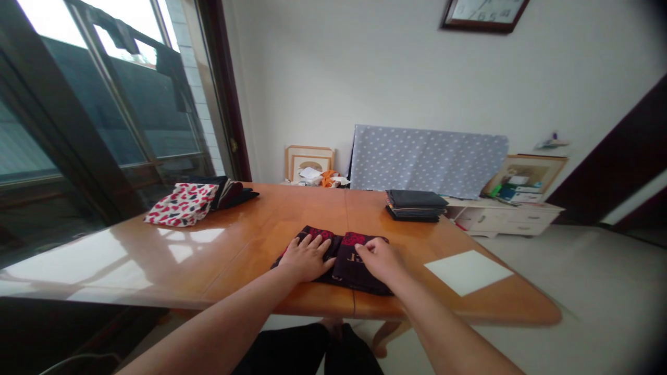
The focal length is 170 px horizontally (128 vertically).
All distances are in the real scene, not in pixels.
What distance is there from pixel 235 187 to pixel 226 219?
20.5 centimetres

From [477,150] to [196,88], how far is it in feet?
7.477

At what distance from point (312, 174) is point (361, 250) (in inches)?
51.91

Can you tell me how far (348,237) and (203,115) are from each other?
1.619m

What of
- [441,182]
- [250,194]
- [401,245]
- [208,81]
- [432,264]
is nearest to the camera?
[432,264]

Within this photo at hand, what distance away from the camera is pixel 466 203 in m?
1.546

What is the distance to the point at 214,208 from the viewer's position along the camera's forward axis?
0.645 metres

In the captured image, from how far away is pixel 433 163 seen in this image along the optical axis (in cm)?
149.8

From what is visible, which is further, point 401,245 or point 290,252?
point 401,245

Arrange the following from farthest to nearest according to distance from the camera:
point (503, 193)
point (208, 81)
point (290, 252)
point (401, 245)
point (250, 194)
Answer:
point (503, 193)
point (208, 81)
point (250, 194)
point (401, 245)
point (290, 252)

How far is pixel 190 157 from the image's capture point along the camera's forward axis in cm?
175.4

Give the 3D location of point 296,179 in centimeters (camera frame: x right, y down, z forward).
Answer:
(-40.8, -18.6, 174.7)

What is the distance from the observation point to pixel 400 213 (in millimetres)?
666

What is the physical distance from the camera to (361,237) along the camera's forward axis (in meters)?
0.495

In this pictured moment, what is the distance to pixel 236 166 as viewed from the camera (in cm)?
147.7

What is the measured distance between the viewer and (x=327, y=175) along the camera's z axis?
1.538 meters

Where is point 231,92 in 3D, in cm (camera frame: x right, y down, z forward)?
(-72.9, -94.1, 117.6)

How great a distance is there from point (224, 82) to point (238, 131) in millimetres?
395

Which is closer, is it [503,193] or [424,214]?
[424,214]

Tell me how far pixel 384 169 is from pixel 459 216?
3.546ft

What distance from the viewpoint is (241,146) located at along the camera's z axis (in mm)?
1406

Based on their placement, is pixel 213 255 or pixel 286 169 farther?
pixel 286 169

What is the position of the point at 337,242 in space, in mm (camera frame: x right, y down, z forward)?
(8, 194, 486)
